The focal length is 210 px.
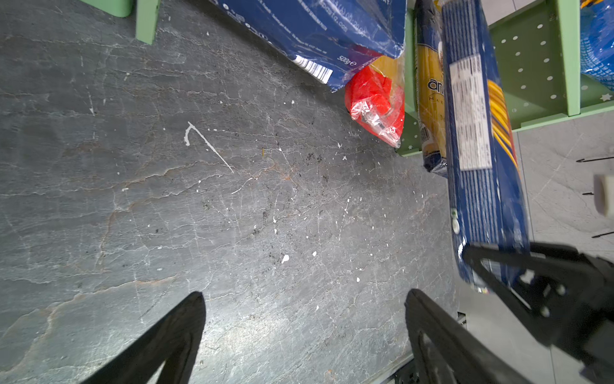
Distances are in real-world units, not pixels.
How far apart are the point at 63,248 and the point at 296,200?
0.752 feet

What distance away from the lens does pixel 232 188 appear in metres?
0.258

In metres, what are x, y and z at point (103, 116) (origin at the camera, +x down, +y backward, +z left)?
(-0.055, -0.192, 0.183)

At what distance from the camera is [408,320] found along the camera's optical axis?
93 mm

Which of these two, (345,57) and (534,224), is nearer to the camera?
(345,57)

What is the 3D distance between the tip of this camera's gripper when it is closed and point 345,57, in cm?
16.0

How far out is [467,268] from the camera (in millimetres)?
214

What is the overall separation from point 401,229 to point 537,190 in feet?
1.423

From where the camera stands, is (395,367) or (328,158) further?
(395,367)

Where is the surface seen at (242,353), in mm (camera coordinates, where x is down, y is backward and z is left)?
(180, -242, 73)

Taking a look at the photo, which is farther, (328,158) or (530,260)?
(328,158)

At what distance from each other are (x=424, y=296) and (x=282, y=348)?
0.841ft

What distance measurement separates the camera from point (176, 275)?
21.2 centimetres

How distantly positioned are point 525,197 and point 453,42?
2.064 feet

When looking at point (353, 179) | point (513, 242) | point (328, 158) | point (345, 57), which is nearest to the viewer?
point (345, 57)

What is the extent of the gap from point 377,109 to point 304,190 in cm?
15.9

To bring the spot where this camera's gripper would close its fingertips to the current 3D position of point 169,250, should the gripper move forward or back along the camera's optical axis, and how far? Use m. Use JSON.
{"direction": "forward", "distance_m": 0.117}

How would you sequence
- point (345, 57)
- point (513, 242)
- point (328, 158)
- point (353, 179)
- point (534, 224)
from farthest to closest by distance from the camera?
point (534, 224)
point (353, 179)
point (328, 158)
point (513, 242)
point (345, 57)

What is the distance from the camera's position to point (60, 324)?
163 mm

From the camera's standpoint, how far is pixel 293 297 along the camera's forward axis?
0.955ft

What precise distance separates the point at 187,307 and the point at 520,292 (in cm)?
27.9

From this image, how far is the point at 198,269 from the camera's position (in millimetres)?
225

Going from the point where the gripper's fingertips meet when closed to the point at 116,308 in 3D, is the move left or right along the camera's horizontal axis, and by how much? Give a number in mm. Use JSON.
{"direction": "left", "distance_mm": 162}

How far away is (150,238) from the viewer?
20.3cm

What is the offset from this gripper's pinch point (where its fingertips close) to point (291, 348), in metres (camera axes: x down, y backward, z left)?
(0.152, -0.187, 0.019)

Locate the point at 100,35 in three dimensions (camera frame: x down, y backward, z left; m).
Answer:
(-0.127, -0.197, 0.190)

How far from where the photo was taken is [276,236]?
0.287m
